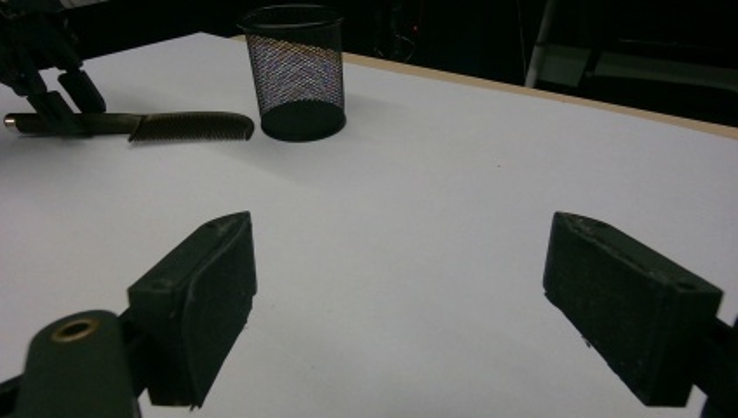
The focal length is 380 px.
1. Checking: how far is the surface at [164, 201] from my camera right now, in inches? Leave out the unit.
10.7
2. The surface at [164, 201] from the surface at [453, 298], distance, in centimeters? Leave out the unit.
21.2
